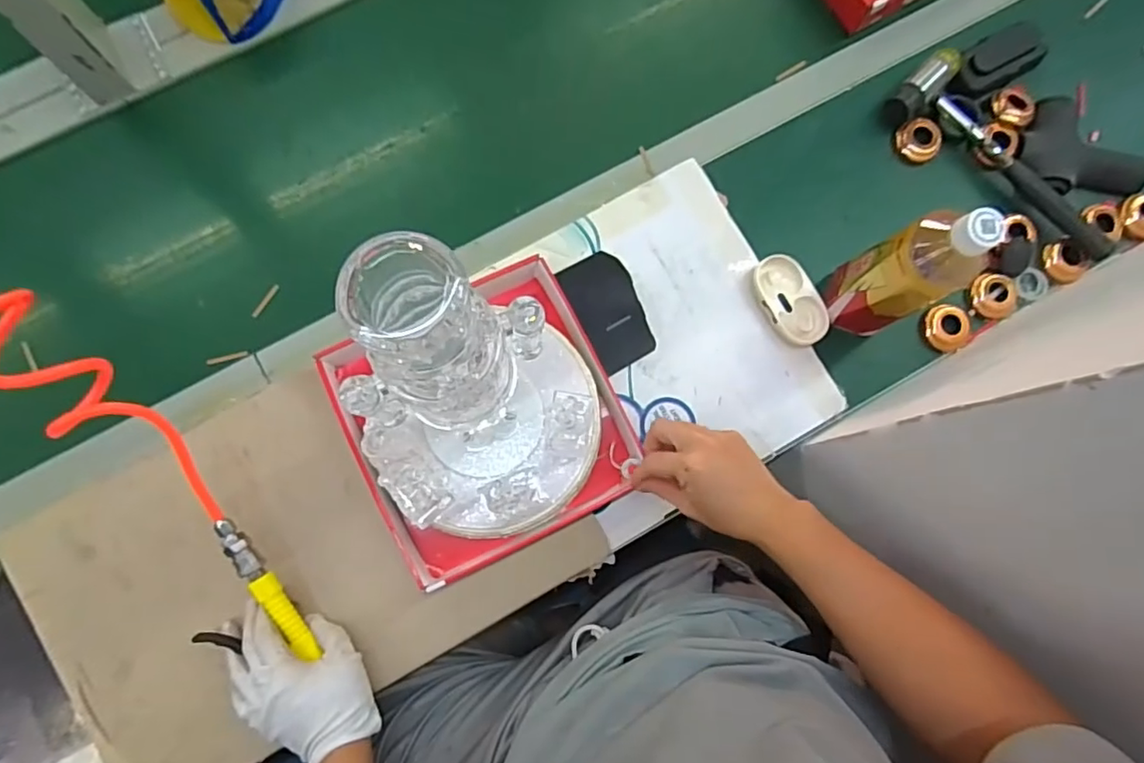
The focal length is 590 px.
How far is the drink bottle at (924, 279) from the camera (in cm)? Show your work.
Edges: (830, 319), (1005, 218)
Real size ≈ 17.9 cm
Size in pixels = √((1005 − 830)² + (319 − 218)²) = 202 px
Distance = focal length × real size ÷ size in pixels = 590 × 17.9 ÷ 202 = 52.3 cm
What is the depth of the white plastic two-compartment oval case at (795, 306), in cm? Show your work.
Edges: (765, 257), (814, 344)
Real size ≈ 10.1 cm
Size in pixels = √((814 − 765)² + (344 − 257)²) = 100 px
Distance = focal length × real size ÷ size in pixels = 590 × 10.1 ÷ 100 = 59.6 cm
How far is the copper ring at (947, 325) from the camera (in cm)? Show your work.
Edges: (921, 328), (972, 328)
Real size ≈ 5.3 cm
Size in pixels = 972 − 921 = 51 px
Distance = focal length × real size ÷ size in pixels = 590 × 5.3 ÷ 51 = 61.3 cm
